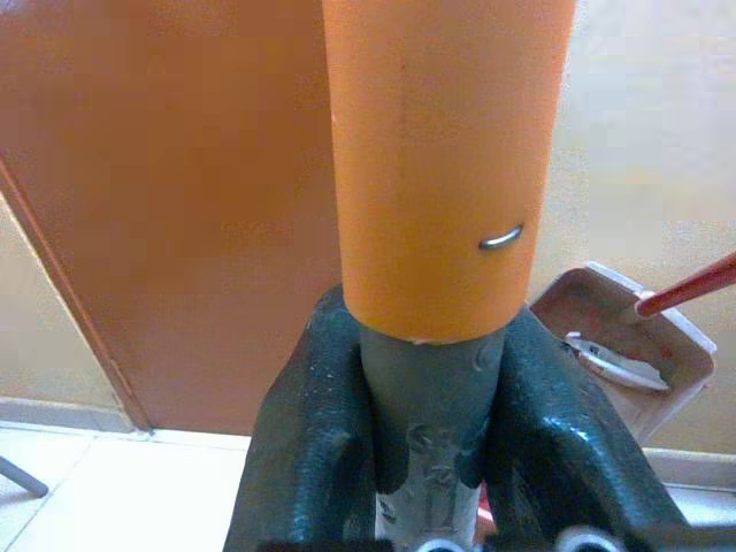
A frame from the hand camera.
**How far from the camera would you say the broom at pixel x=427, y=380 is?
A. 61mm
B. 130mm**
A

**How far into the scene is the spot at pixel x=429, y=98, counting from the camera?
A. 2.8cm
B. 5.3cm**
B

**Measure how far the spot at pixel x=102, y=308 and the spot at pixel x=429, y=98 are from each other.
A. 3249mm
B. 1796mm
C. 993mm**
C

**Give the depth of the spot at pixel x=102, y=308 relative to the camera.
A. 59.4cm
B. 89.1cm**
B

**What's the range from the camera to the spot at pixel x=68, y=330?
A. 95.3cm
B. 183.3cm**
A

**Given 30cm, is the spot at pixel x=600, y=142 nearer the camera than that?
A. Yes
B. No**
B

